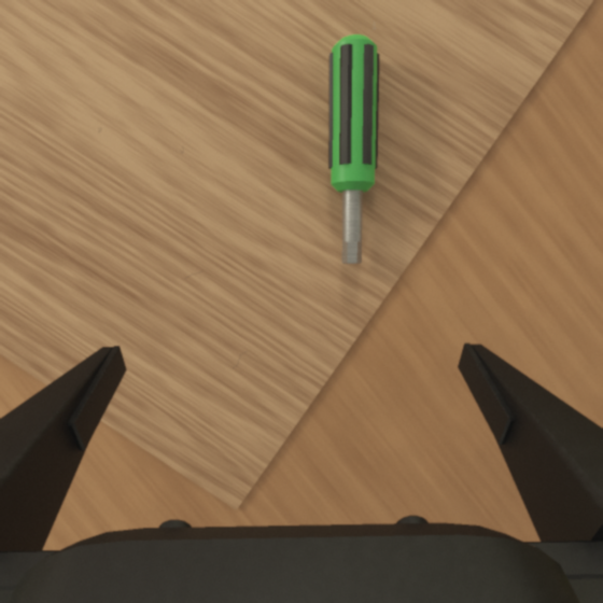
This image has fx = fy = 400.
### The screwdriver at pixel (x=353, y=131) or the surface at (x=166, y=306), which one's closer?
In the depth comparison of the surface at (x=166, y=306) and the screwdriver at pixel (x=353, y=131), the closer one is the screwdriver at pixel (x=353, y=131).

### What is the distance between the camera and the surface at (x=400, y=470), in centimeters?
The camera is separated from the surface at (x=400, y=470) by 21.0 centimeters.

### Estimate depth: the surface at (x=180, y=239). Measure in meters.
The surface at (x=180, y=239) is at a depth of 0.201 meters.

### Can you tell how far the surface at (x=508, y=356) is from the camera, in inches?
The distance between the lens and the surface at (x=508, y=356) is 7.7 inches.

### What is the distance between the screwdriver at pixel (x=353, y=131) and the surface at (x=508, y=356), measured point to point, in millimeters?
The Euclidean distance from the screwdriver at pixel (x=353, y=131) to the surface at (x=508, y=356) measures 130 millimeters.

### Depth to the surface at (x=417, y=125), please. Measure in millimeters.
The surface at (x=417, y=125) has a depth from the camera of 184 millimeters.

